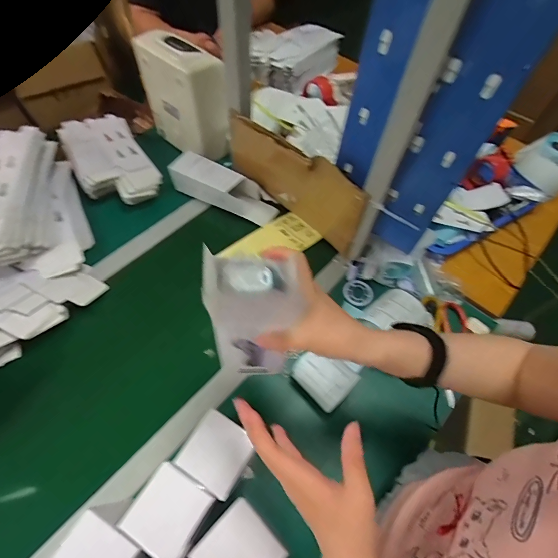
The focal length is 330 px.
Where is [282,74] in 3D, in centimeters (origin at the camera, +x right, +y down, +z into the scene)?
(0.8, -50.4, 82.2)

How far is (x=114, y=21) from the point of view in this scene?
6.288 ft

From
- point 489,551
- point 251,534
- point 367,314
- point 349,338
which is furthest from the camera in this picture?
point 367,314

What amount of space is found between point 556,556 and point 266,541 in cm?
26.5

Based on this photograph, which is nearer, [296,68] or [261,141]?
[261,141]

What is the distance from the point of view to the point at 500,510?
0.703 ft

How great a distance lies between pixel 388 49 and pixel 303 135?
0.29 m

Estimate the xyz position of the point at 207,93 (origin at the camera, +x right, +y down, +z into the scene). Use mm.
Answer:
(-153, -394, 709)

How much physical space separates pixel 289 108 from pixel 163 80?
0.914 feet

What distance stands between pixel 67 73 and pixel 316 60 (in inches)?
67.89

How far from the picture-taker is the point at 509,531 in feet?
0.65

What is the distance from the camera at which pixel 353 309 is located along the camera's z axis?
0.66 metres

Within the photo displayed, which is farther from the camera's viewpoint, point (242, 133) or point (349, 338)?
point (242, 133)

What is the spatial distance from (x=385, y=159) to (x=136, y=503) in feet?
1.92

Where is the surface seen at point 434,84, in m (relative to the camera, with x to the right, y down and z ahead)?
(0.195, -0.243, 0.418)

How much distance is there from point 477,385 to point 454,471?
0.304 feet

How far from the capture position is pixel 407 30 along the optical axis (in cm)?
40.1

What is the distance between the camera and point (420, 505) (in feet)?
1.09

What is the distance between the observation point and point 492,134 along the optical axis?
0.92 meters

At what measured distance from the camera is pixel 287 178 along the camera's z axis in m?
0.69

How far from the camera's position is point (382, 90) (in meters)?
0.48

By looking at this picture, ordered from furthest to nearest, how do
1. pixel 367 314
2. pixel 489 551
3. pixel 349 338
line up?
pixel 367 314 → pixel 349 338 → pixel 489 551

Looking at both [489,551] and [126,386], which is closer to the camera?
[489,551]
